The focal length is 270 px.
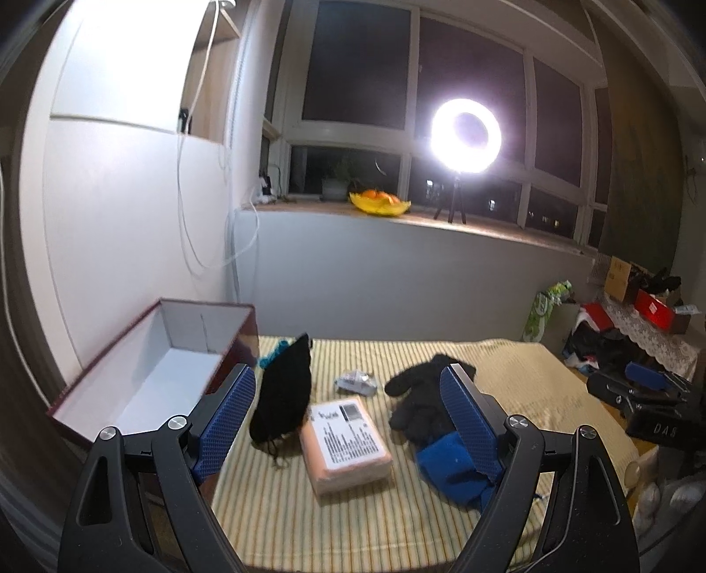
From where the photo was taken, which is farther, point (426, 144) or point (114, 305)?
point (426, 144)

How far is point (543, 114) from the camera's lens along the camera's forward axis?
4.032 ft

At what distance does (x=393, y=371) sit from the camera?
1.457 ft

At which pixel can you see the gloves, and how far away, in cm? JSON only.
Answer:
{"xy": [419, 397], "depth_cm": 34.1}

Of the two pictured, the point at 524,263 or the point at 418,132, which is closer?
the point at 524,263

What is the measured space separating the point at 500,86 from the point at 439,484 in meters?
2.005

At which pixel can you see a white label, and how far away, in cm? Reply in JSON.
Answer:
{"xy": [347, 441], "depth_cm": 25.6}

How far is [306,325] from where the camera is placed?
882mm

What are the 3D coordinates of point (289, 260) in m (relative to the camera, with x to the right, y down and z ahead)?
(-0.169, -0.093, 0.796)

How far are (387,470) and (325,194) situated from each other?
4.171 feet

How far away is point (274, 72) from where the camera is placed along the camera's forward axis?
1.035 meters

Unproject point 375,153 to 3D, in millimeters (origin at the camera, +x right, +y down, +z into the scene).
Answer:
(158, -746, 1337)

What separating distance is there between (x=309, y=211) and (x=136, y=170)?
533mm

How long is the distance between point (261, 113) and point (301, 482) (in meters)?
1.074

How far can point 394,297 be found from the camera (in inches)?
33.97

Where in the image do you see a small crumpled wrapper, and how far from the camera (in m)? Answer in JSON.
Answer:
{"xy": [355, 381], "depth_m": 0.384}

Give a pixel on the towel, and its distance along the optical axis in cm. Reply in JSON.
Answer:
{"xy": [450, 463], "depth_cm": 22.5}

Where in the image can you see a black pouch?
[285,397]

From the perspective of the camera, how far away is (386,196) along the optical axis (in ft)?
2.741

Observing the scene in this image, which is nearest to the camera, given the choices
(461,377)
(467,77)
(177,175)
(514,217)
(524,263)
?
(461,377)

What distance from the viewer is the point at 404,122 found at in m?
1.268

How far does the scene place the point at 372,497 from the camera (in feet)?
0.757
